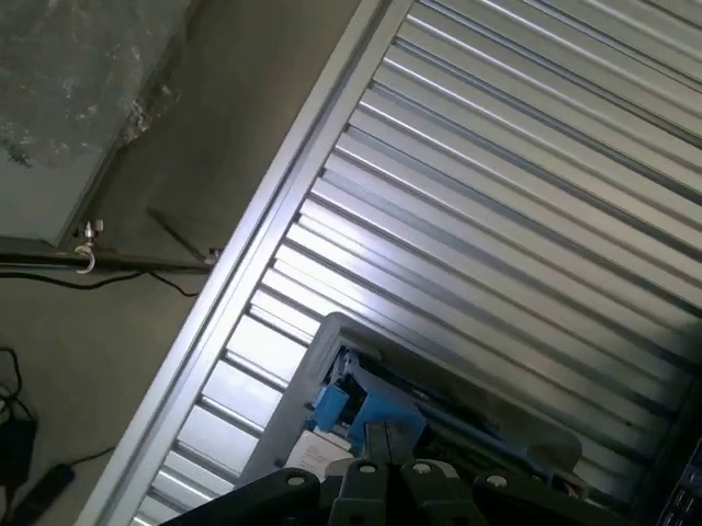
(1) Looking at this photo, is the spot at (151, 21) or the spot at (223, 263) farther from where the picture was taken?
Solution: the spot at (151, 21)
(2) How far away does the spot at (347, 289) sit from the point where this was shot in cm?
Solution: about 33.0 centimeters
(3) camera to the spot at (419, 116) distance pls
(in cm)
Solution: about 33.6 centimeters
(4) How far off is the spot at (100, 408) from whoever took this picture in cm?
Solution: about 116.8 centimeters
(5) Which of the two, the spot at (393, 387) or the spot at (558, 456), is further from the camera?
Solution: the spot at (558, 456)
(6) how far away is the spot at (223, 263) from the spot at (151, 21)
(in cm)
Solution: about 101.6 centimeters
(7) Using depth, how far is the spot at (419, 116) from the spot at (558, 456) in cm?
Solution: about 27.6 centimeters
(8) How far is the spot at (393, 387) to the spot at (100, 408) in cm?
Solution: about 123.5 centimeters
